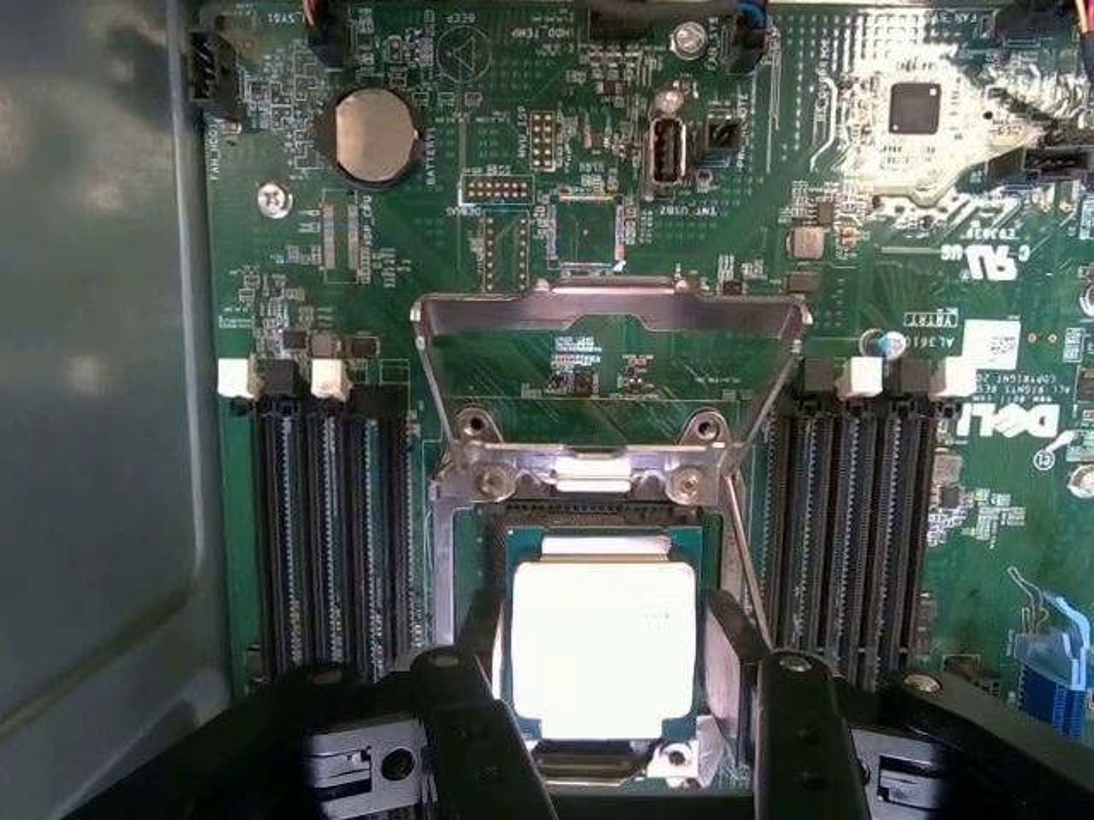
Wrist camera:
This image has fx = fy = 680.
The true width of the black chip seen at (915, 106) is 1.1 cm.
